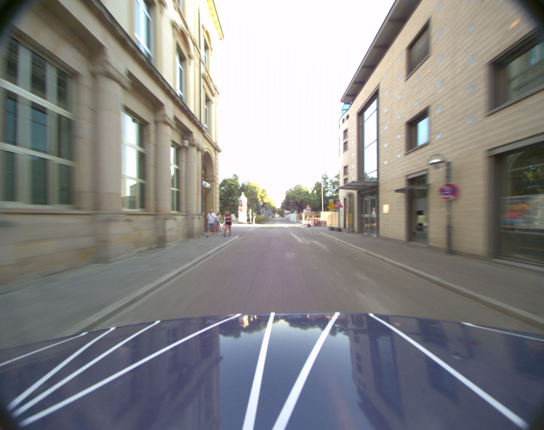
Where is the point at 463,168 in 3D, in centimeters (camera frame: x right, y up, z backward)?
(639, 164, -641)

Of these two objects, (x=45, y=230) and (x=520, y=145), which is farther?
(x=520, y=145)

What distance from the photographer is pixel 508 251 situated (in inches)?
221

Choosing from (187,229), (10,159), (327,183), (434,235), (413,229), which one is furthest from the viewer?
(327,183)

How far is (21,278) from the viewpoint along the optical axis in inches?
156

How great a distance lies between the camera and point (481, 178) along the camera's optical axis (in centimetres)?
585

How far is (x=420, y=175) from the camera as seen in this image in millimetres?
8361

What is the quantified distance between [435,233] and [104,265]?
1148cm

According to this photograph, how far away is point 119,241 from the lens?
594 centimetres

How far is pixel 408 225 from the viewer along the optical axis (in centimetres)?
924

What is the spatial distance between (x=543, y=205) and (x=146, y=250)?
12236mm

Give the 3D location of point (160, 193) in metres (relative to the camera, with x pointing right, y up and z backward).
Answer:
(-4.94, 1.03, -8.40)

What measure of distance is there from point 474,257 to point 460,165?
10.1ft

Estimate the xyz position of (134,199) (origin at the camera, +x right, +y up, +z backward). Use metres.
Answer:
(-5.50, 0.69, -7.55)

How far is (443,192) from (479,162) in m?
1.29

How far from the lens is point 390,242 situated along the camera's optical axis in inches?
417

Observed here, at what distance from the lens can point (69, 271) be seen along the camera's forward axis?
4864 millimetres

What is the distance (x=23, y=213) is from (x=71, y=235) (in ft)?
3.16

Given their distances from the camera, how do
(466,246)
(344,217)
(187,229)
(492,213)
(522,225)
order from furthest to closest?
(344,217) > (187,229) > (466,246) > (492,213) > (522,225)

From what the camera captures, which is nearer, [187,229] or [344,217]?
[187,229]

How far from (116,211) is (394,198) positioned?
40.0ft

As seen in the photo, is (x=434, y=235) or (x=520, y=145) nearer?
(x=520, y=145)

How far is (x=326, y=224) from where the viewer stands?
25344 millimetres
